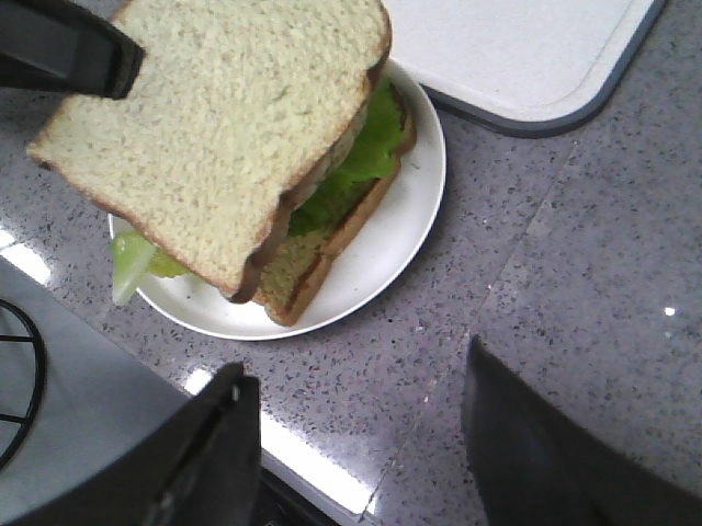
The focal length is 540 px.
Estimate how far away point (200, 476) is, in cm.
8.0
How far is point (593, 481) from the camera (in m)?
0.068
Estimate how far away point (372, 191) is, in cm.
26.9
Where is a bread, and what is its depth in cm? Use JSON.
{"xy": [242, 109], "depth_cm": 22.3}
